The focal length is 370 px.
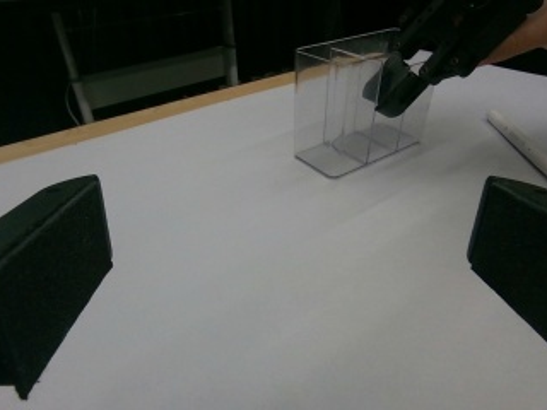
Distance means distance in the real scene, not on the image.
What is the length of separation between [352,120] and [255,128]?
0.492ft

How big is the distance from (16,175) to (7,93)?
168.9 cm

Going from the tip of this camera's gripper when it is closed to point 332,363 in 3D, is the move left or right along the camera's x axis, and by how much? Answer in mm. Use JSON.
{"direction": "right", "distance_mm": 25}

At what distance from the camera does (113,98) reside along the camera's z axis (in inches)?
67.78

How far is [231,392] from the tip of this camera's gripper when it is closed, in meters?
0.12

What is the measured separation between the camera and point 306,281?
0.803 feet

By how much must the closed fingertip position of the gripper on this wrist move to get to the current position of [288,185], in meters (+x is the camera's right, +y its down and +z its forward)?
(0.007, -0.020, 0.228)

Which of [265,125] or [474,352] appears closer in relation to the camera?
[474,352]

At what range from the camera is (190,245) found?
0.28 meters

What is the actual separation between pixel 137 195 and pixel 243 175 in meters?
0.10

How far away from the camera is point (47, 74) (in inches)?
65.99

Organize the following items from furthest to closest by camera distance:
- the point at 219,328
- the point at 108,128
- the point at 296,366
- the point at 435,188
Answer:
the point at 108,128
the point at 435,188
the point at 219,328
the point at 296,366

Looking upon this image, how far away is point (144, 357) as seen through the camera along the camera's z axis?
203 millimetres

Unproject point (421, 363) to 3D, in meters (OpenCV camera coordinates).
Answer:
(0.077, 0.083, 0.196)

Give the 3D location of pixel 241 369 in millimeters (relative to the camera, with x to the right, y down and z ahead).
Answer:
(-17, 87, 196)

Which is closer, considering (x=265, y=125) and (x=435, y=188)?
(x=435, y=188)

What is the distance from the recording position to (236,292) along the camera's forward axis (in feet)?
0.78

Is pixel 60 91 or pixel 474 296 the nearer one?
pixel 474 296

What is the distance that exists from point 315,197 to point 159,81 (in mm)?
1708

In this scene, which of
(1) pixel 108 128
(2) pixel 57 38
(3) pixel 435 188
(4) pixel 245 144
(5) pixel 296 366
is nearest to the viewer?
(5) pixel 296 366

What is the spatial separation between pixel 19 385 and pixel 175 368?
0.15 m

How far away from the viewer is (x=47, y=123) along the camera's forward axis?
5.842ft

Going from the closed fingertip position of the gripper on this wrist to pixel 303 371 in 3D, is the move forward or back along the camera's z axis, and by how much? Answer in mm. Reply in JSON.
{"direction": "forward", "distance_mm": 82}

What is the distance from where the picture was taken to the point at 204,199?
326mm

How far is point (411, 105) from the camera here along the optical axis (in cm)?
34.7

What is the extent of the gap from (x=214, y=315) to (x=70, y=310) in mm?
160

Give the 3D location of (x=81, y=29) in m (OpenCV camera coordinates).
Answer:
(-0.926, -0.844, 1.746)
